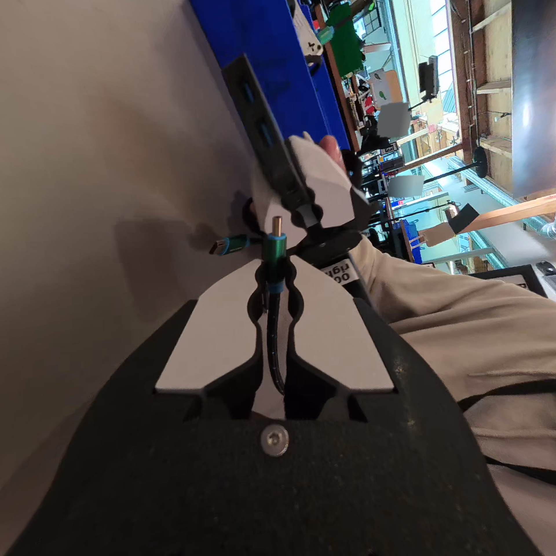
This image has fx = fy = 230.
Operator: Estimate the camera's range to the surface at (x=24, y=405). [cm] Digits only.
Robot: 10.0
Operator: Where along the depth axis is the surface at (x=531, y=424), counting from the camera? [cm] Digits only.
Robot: 28.0
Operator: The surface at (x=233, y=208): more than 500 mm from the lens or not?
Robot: no
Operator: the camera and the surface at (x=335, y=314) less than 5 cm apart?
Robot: no
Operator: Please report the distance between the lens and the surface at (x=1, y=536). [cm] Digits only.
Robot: 8.8
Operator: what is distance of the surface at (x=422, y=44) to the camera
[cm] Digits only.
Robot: 474.5
